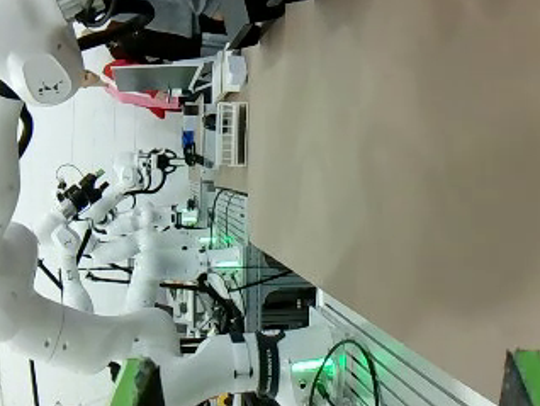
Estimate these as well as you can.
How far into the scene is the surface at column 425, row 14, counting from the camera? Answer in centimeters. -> 49
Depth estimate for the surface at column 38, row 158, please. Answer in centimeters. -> 498
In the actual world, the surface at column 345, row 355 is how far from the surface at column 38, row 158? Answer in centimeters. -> 449
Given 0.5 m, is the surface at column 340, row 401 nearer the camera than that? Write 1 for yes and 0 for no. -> 0
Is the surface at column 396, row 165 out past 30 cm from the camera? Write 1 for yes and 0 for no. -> 1
